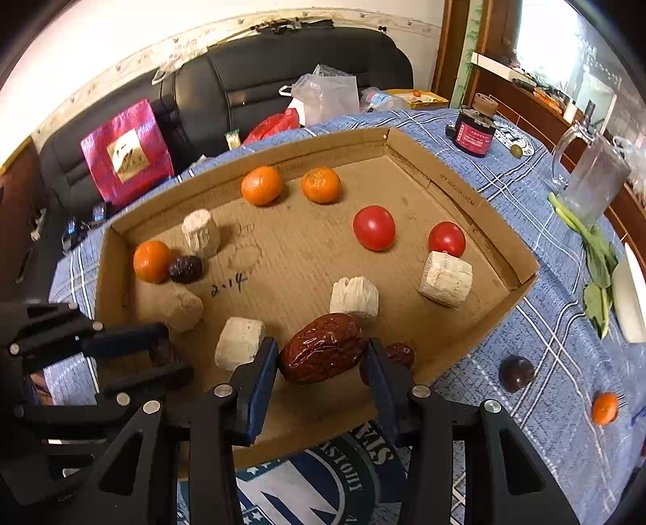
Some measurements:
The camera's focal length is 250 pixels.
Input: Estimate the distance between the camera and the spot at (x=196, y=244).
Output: 16 cm
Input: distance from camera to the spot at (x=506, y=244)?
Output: 15 cm
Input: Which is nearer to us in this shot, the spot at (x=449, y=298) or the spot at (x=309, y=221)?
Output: the spot at (x=449, y=298)
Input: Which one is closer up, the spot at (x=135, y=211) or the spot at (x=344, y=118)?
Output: the spot at (x=135, y=211)
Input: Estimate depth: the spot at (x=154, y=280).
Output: 16 cm
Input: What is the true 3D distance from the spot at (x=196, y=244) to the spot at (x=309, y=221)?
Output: 9 cm
